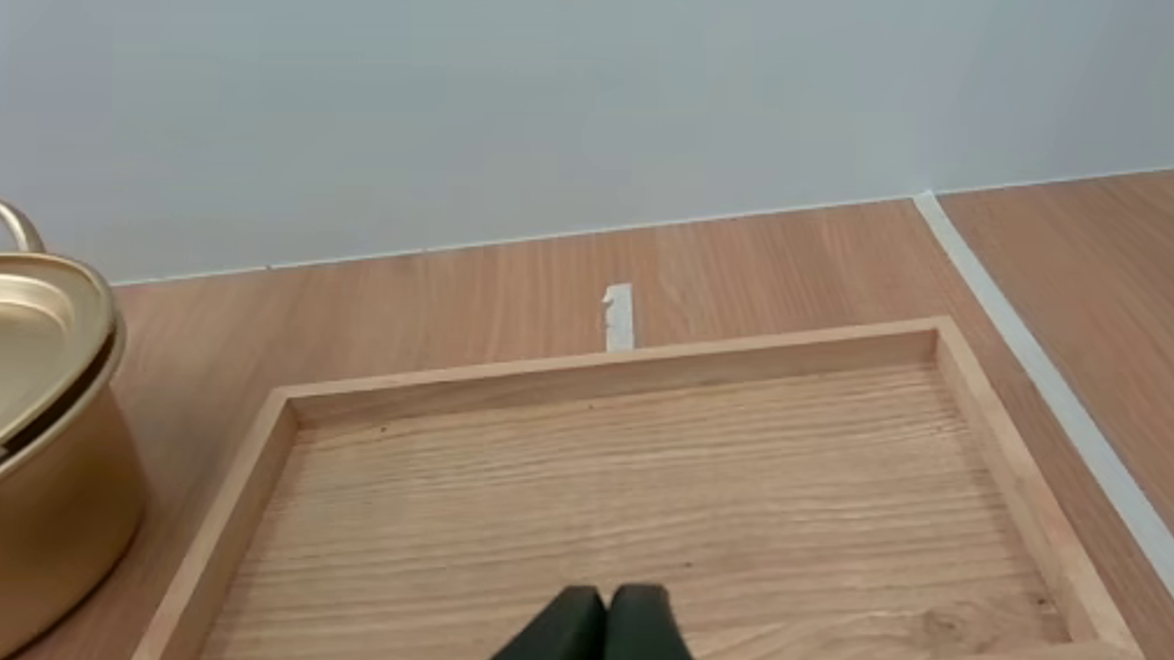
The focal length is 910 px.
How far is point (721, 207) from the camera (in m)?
0.473
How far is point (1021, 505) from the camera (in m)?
0.270
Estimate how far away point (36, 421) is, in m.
0.251
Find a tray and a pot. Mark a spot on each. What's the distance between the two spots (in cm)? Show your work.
Tray: pixel (842, 512), depth ≈ 28.7 cm
Pot: pixel (52, 477), depth ≈ 25.9 cm
Offset across the image ≈ 23.4 cm
Depth offset = 28.7 - 25.9 = 2.8 cm
Total distance = sqrt(offset across the image^2 + depth offset^2) = sqrt(23.4^2 + 2.8^2) = 23.6 cm
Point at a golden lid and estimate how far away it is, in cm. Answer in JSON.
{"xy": [38, 312], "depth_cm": 30.9}
